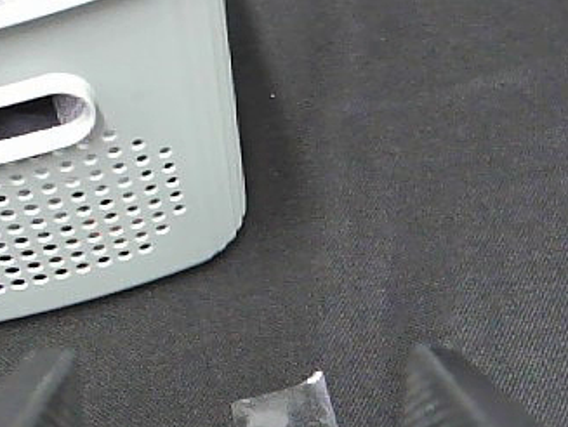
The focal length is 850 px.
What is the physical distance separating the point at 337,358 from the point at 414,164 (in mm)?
129

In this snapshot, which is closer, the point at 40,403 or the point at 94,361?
the point at 40,403

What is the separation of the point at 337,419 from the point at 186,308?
3.71 inches

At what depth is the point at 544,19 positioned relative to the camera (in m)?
0.548

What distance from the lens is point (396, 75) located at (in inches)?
20.68

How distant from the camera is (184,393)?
401 mm

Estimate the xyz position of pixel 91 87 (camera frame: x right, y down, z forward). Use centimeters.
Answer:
(-7.2, -4.7, 31.6)

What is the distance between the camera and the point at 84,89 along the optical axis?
313mm

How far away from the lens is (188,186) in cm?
38.7

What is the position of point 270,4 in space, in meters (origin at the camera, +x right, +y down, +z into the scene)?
(-0.009, -0.142, 0.578)

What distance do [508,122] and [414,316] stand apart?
0.469 feet

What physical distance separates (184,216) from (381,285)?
105 mm

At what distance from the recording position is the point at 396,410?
39.0 cm

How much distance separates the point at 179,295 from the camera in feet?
1.427

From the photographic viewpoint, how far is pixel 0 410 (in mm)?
96

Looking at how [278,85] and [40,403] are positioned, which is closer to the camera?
[40,403]

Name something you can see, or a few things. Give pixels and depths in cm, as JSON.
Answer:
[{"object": "grey perforated basket", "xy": [35, 224], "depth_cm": 37.1}, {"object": "black mat", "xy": [520, 118], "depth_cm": 49.6}]
